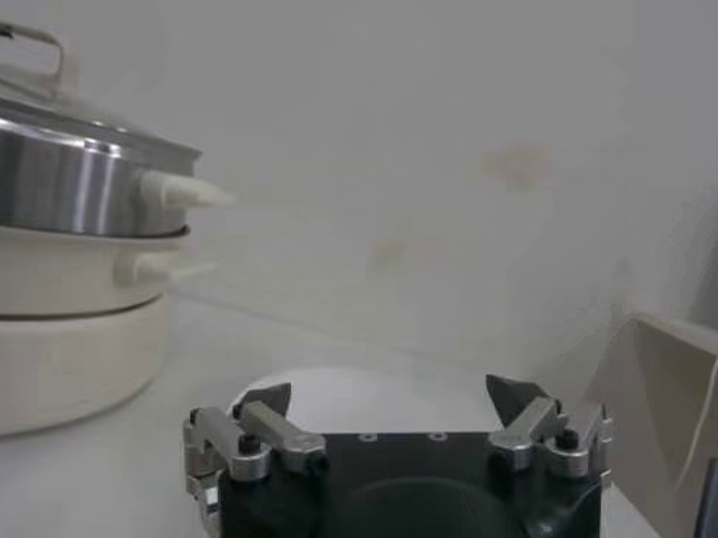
**Question:** At what distance from the camera does point (104, 269) appear? Don't use digits.
**Answer:** Thirty-four centimetres.

**Question:** At what distance from the camera does point (220, 399) appear? Don't use digits.
**Answer:** Forty-six centimetres.

**Question:** At what distance from the camera does the steamer near (31, 176) appear? Don't use digits.
**Answer:** Twenty-nine centimetres.

**Question:** At what distance from the camera does point (173, 433) appear? Don't use digits.
**Answer:** Thirty-eight centimetres.

**Question:** At what distance from the camera does point (398, 202) appear? Don't use digits.
**Answer:** Seventy-three centimetres.

**Question:** At what distance from the camera does point (405, 319) appear? Don't use digits.
**Answer:** Seventy-six centimetres.

**Question:** Point (173, 433) from the steamer near (31, 176), distance? Don't use digits.
**Answer:** Twenty-one centimetres.

**Question:** What's the camera depth reading for point (369, 342)? Don't use digits.
**Answer:** Seventy-five centimetres.

